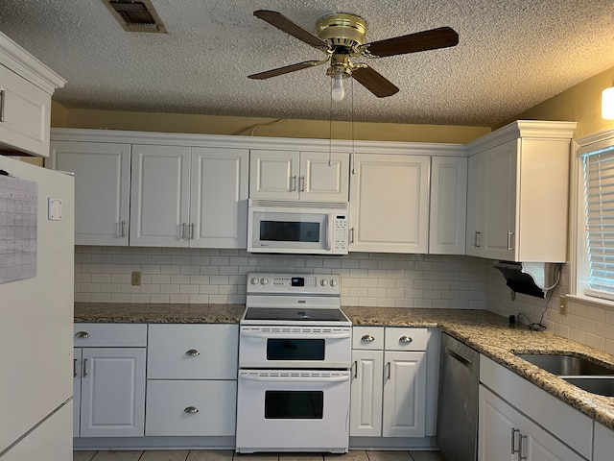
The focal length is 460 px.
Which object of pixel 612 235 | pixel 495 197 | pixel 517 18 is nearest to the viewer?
pixel 517 18

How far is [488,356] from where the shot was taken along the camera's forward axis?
2324 mm

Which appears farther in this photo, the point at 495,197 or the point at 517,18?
the point at 495,197

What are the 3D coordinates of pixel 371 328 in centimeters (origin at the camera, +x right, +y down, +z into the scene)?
(43, 65, 303)

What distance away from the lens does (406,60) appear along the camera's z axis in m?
2.33

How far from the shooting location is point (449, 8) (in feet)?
5.89

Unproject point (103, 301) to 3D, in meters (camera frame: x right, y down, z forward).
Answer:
(-1.55, 0.53, 3.46)

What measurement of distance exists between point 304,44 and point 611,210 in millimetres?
1788

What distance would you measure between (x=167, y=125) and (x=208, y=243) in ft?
3.31

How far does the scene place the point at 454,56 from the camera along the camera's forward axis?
7.40 ft

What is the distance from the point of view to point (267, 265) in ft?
11.7

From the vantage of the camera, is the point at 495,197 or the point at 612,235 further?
the point at 495,197

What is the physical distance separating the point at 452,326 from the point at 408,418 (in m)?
0.70

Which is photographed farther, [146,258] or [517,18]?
[146,258]

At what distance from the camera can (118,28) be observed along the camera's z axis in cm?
204

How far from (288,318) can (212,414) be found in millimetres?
785

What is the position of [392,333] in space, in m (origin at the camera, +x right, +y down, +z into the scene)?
(0.57, 0.69, 3.04)

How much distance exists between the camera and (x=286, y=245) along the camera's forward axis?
3.23 meters

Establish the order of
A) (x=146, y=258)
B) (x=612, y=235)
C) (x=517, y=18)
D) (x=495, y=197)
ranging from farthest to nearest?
(x=146, y=258)
(x=495, y=197)
(x=612, y=235)
(x=517, y=18)

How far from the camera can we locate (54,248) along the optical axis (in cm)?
174

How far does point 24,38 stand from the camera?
217cm

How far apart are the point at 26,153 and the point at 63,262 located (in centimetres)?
51

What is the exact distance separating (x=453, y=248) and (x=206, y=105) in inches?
81.1
